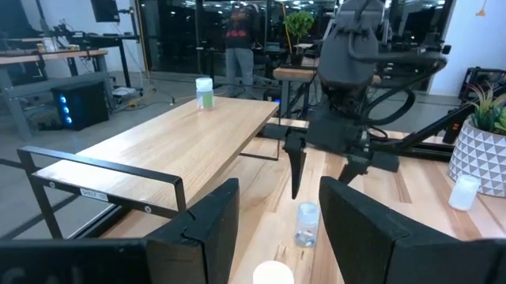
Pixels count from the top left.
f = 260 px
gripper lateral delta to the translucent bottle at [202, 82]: Left 4.5 inches
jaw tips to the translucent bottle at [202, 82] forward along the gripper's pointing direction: 16.4 inches
